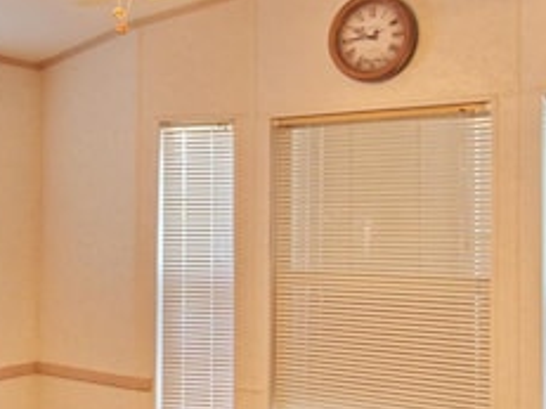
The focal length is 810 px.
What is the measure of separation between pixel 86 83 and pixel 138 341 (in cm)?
134

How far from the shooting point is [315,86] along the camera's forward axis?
3.56m

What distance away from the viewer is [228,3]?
3.75 m

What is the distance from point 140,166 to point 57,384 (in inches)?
48.5

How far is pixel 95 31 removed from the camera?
395 cm

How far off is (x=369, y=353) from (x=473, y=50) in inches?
50.9

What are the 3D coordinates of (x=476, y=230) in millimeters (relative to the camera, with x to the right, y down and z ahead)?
(767, 100, 3309)

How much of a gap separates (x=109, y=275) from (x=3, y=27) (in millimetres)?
1300

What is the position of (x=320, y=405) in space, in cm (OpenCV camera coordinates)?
(19, 87, 359)

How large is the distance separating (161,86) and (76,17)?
514 mm

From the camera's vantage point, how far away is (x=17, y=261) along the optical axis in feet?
13.4

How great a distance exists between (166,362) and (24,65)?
172 centimetres

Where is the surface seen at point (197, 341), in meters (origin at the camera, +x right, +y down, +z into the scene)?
(-0.36, 0.64, 3.78)

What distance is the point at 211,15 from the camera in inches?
149

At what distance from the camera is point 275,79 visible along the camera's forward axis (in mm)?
3642

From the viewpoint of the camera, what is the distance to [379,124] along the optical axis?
3487 mm

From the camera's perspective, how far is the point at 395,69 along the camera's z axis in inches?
133

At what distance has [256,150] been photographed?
3.68 m
